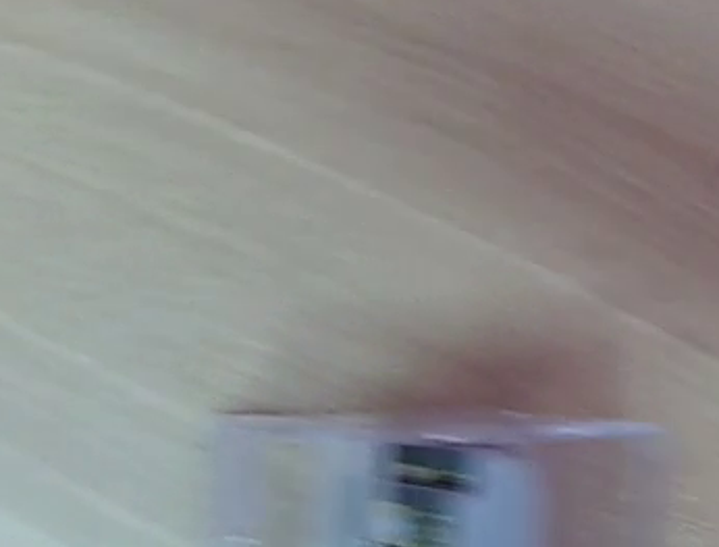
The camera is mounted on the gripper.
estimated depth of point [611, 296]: 265 mm
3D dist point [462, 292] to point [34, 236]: 136 mm
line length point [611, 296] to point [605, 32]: 86 mm
